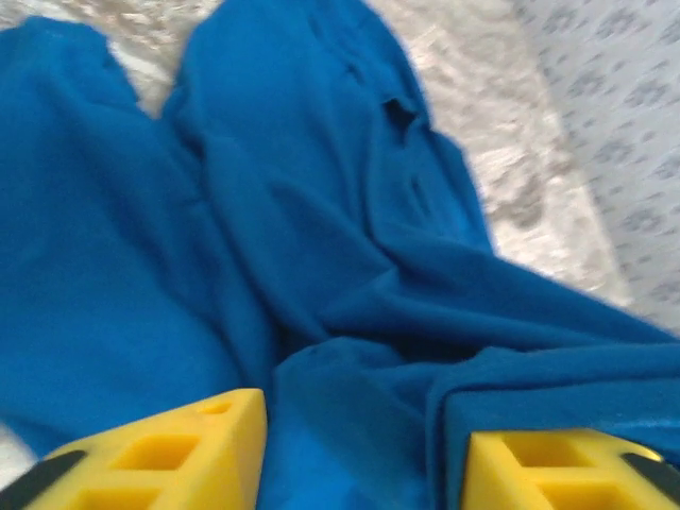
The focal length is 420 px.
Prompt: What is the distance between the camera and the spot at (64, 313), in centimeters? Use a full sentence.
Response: From the lens, the spot at (64, 313) is about 18.6 cm away.

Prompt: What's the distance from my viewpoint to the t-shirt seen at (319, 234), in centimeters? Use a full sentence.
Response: By my estimate, the t-shirt seen at (319, 234) is 26.9 cm from the camera.

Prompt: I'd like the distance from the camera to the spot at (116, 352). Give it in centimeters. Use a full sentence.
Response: From where the picture was taken, the spot at (116, 352) is about 19.2 cm away.

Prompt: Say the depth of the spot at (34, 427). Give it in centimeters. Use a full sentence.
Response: The depth of the spot at (34, 427) is 17.5 cm.

